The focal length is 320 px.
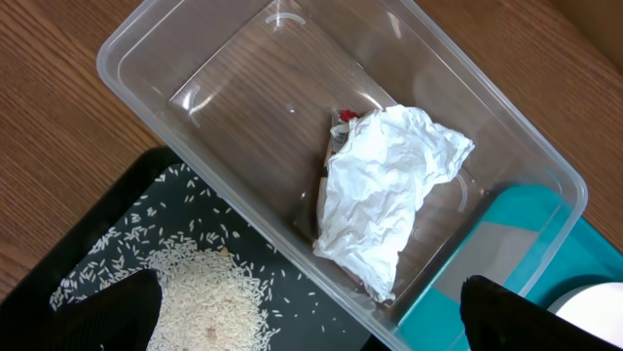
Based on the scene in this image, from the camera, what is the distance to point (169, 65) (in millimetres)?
252

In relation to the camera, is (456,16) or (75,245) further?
(456,16)

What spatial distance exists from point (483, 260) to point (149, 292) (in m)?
0.259

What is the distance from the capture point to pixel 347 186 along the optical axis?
254 mm

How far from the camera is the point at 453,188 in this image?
0.324 metres

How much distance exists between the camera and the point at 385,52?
0.278m

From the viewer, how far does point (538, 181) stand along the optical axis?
0.276 m

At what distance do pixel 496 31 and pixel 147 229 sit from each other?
411 millimetres

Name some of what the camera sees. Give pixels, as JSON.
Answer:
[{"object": "clear tub", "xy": [243, 88]}]

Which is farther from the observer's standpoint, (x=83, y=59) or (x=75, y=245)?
(x=83, y=59)

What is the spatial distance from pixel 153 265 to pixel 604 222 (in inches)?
18.56

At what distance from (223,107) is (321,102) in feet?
0.308

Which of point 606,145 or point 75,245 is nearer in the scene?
point 75,245

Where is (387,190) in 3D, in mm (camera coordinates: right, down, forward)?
(62, 11, 259)

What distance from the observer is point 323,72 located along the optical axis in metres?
0.312

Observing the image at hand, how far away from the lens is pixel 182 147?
0.647 ft

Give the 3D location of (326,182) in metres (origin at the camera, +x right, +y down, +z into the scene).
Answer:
(0.011, 0.005, 0.250)

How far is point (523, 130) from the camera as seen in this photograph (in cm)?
23.3
